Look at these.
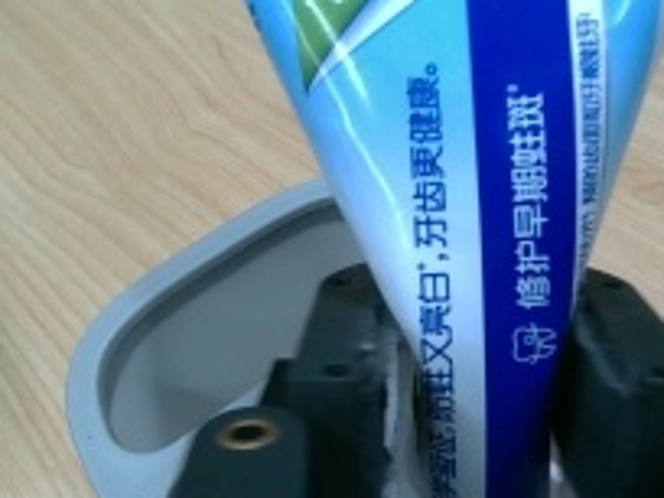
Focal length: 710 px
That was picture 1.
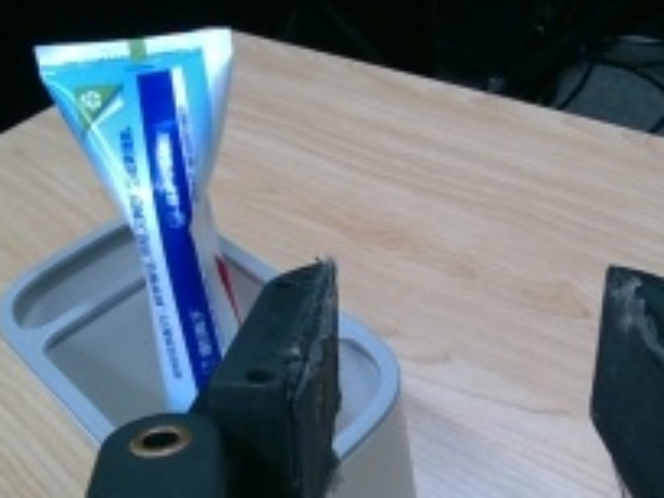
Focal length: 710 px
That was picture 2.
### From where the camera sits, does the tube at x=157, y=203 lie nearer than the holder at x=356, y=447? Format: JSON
{"value": false}

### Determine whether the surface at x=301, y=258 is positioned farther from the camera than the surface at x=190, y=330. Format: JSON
{"value": true}

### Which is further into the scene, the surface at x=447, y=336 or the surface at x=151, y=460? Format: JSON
{"value": "surface at x=447, y=336"}

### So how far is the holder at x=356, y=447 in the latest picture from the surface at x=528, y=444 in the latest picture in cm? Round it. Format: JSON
{"value_cm": 14}

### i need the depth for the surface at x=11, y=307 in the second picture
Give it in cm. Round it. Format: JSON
{"value_cm": 26}

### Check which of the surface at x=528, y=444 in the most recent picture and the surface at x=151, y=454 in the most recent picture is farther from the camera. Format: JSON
{"value": "surface at x=528, y=444 in the most recent picture"}

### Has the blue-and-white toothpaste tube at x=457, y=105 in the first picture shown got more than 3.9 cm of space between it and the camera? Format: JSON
{"value": true}

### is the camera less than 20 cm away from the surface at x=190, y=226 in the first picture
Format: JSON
{"value": false}

